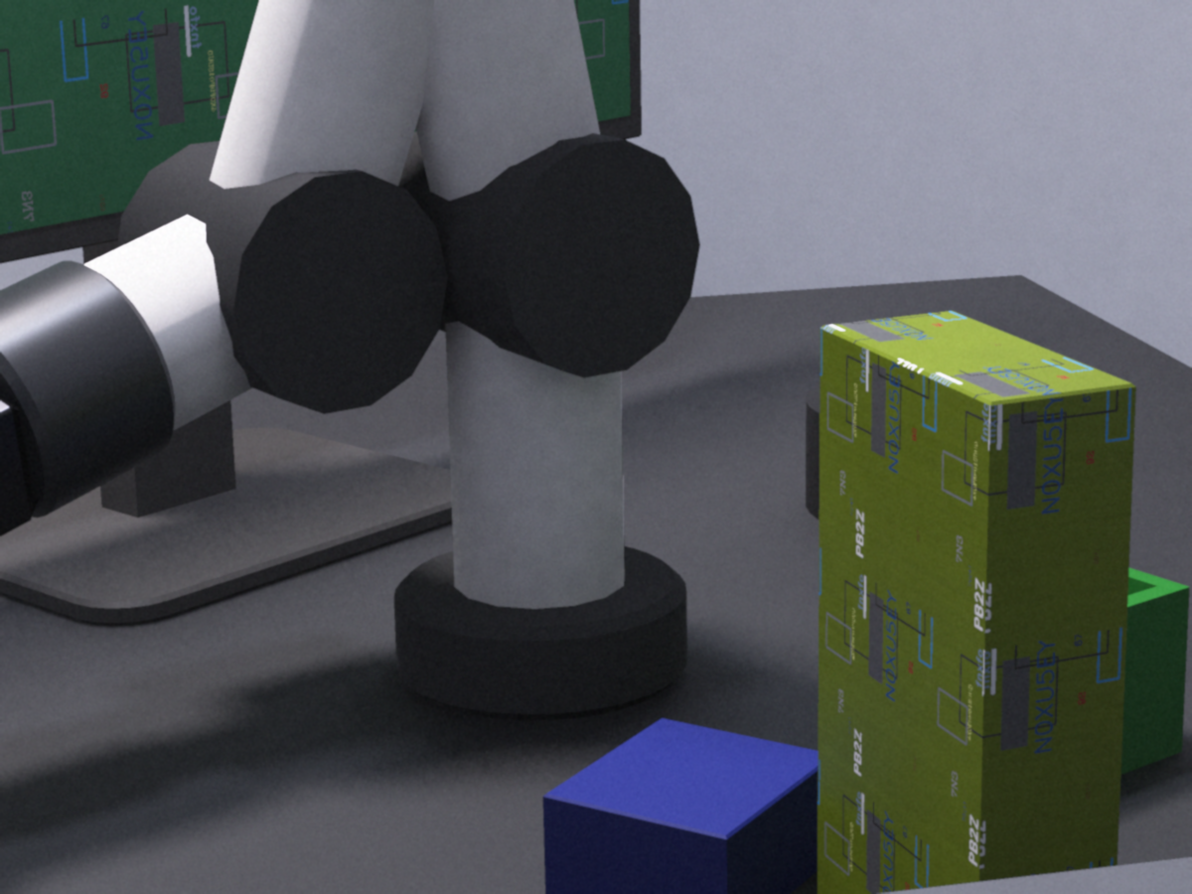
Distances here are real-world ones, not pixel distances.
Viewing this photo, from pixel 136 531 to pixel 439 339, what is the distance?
1.297 ft

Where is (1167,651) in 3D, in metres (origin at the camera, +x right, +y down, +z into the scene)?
(0.188, 0.067, 0.853)

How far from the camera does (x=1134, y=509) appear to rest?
1.130 meters

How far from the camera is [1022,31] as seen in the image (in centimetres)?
431.7

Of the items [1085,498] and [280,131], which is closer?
[1085,498]

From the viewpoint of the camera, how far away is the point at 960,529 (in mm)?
649

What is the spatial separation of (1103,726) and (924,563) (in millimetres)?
62

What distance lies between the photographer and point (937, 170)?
14.697ft

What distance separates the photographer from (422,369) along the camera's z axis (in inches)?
54.94

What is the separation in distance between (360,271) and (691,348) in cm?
58.5

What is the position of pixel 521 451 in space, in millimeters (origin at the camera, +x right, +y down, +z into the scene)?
(-26, 2, 900)

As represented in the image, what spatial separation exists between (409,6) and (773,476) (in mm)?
406

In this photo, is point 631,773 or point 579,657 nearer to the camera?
point 631,773

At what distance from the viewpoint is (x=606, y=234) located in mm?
874

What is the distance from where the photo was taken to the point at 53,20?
1023mm

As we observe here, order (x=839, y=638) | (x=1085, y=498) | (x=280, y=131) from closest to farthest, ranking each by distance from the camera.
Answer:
(x=1085, y=498), (x=839, y=638), (x=280, y=131)

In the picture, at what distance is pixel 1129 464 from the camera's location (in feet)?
2.123
